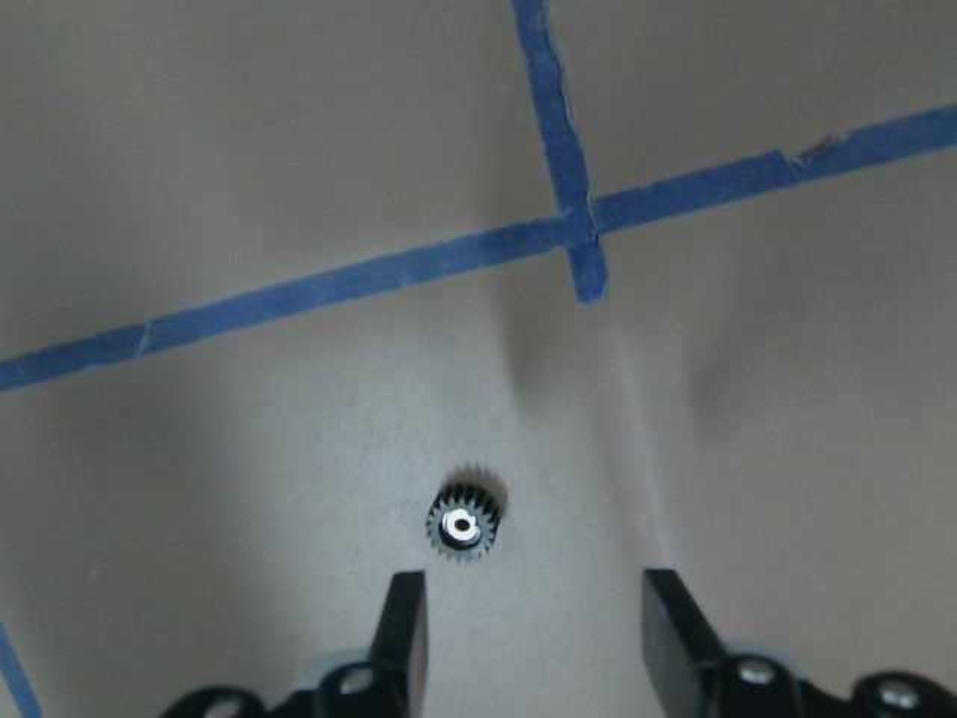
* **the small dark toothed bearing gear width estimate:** 0.8 inches.
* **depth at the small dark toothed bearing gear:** 8.5 inches.
